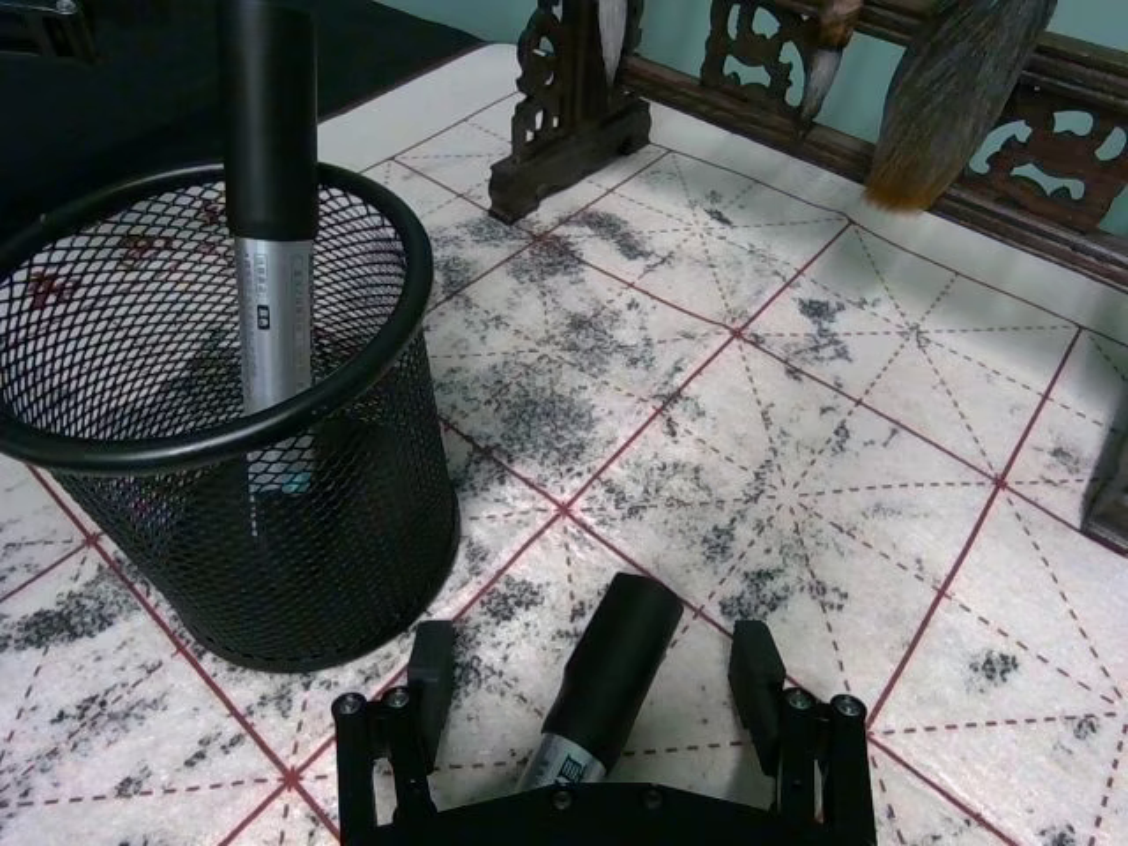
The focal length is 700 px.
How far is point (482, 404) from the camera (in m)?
0.235
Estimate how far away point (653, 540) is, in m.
0.203
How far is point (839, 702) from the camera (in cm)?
13.3
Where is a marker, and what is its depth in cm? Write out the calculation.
Position in the image: (612, 637)
Edge pixels: (564, 674), (638, 707)
Size in pixels = sqrt((638 - 564)^2 + (707 - 674)^2) = 81 px
Physical size: about 1.9 cm
Depth = focal length * physical size / size in pixels = 700 * 1.9 / 81 = 16.4 cm
